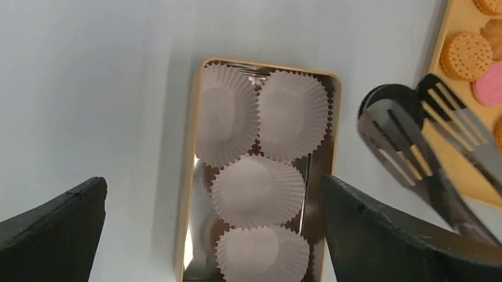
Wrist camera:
Estimate the orange cookie near (466,53)'s real width, not how big it looks in the image.
Options: 50 millimeters | 101 millimeters
-> 50 millimeters
Which is farther from the spot the photo was taken from, the pink cookie near (491,89) or the gold tin near (200,226)?
Options: the gold tin | the pink cookie
-> the pink cookie
